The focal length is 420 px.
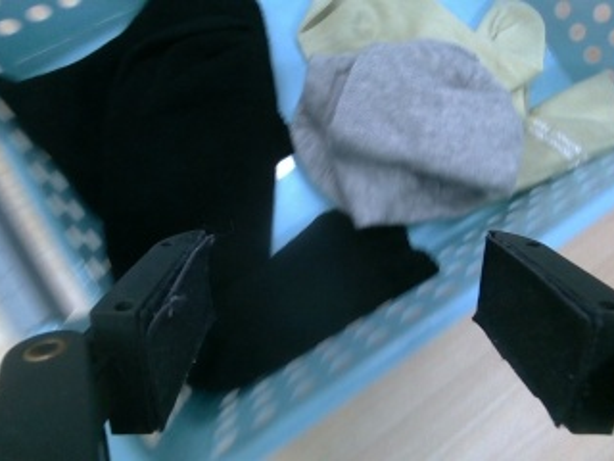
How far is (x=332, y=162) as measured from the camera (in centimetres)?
20.1

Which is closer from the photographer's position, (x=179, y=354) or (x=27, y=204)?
(x=179, y=354)

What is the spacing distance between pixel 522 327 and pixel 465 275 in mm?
72

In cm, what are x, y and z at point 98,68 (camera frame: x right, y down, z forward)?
(-9.5, -7.4, 18.9)

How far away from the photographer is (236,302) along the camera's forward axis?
7.64 inches

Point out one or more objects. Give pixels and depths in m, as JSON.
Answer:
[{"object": "yellow sock", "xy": [570, 116], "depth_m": 0.217}, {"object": "black sock", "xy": [187, 164], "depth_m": 0.198}, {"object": "grey sock", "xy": [417, 123], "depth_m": 0.187}]

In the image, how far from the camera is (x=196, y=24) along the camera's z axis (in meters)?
0.20

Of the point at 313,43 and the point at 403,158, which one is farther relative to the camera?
the point at 313,43

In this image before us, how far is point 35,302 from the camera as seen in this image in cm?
11.8

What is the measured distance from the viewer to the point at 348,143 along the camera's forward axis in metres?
0.19

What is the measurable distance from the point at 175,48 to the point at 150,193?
0.07 metres

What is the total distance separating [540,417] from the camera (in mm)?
222

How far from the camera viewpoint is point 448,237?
0.22m

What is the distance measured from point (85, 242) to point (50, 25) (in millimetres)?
110

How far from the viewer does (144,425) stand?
0.231 ft

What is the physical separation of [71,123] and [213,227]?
76 mm

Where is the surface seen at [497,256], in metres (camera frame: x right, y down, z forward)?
(0.042, 0.006, 0.091)
